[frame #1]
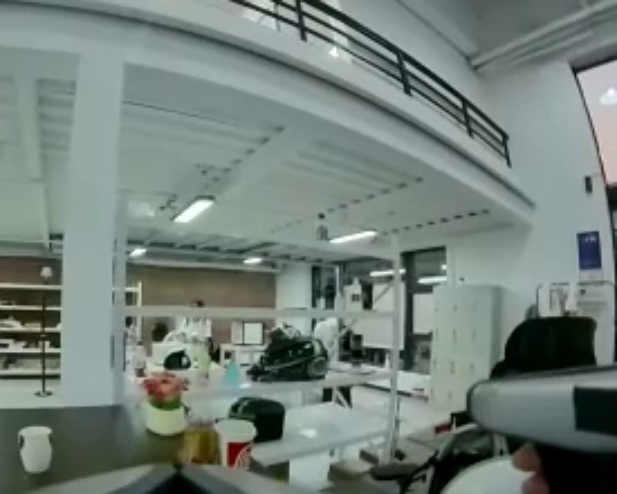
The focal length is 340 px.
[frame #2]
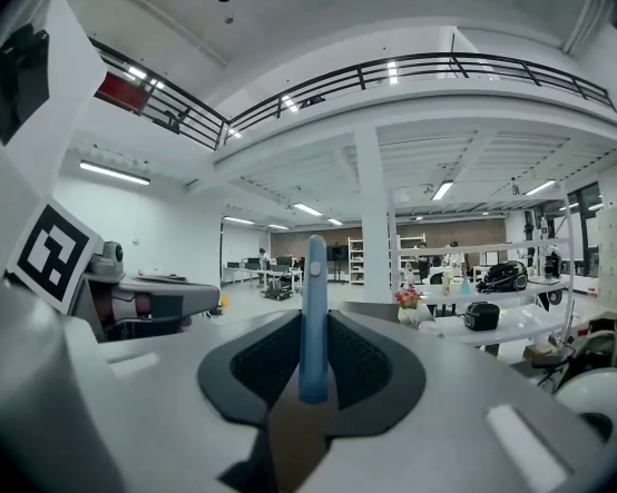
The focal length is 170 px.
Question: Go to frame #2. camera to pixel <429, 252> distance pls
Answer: About 3.9ft from the camera.

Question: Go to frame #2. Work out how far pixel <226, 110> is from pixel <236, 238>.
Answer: 14.3ft or so.

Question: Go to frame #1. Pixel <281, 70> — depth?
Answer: Looks like 6.4ft.

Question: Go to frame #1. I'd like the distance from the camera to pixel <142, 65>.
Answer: 4.6ft.

